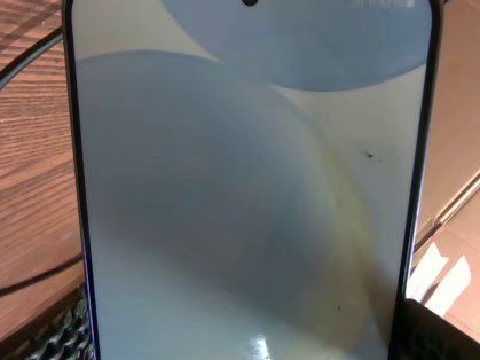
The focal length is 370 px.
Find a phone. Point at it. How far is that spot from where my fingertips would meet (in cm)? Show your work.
Where the fingertips would meet: at (245, 313), depth: about 9.5 cm
Phone: at (252, 79), depth: about 7.8 cm
Ahead = object depth - fingertip depth = 7.8 - 9.5 = -1.7 cm
Right of the fingertips: about 0.2 cm
Down from the fingertips: about -5.5 cm
Straight-line distance = sqrt(ahead^2 + right^2 + down^2) = sqrt((-1.7)^2 + 0.2^2 + (-5.5)^2) = 5.8 cm
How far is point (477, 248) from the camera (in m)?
0.83
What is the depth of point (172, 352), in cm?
9.4
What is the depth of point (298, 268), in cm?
8.7
